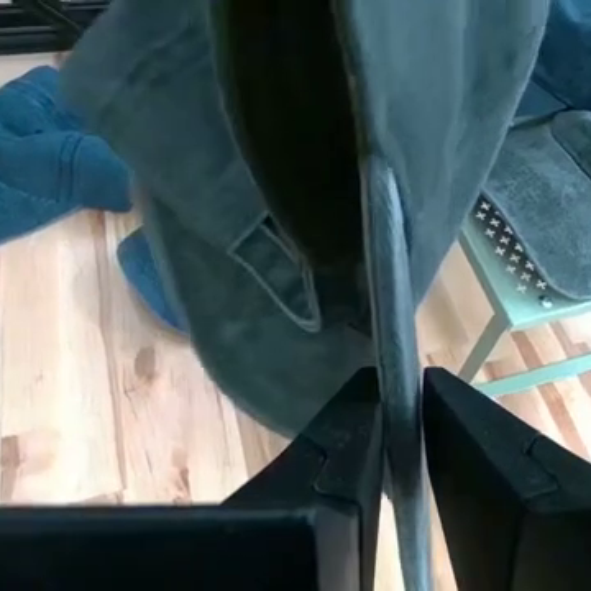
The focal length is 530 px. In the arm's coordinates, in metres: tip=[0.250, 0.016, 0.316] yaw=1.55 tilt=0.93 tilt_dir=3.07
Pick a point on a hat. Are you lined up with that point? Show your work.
Hat: at (388, 355)
Spot straight below the gripper: (410, 386)
Gap right in the image ~ -0.007 m
Gap up in the image ~ -0.001 m
Image right, in the arm's axes = (cos(yaw), sin(yaw)) = (cos(1.55), sin(1.55)) = (0.021, 1.000)
Image up, in the arm's axes = (-sin(yaw), cos(yaw)) = (-1.000, 0.021)
Move = gap right * image right + gap up * image up = -0.007 * (0.021, 1.000) + (-0.001) * (-1.000, 0.021) = (0.001, -0.007) m
Target = tip + move = (0.250, 0.016) + (0.001, -0.007) = (0.251, 0.009) m
Length of the move = sqrt(0.001**2 + (-0.007)**2) = 0.007 m
Lined up (within 0.02 m)? 0.007 < 0.02, so yes
